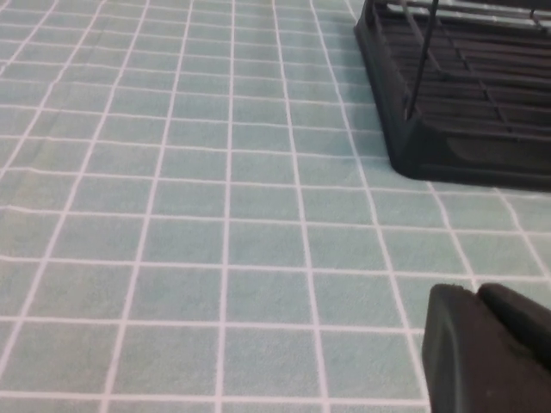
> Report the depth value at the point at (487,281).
That's 31.1 cm.
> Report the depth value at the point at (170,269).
That's 30.2 cm.
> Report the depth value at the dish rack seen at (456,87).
That's 47.7 cm.
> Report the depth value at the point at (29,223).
That's 32.6 cm.
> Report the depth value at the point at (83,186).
That's 35.8 cm.
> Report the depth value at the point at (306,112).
That's 45.8 cm.
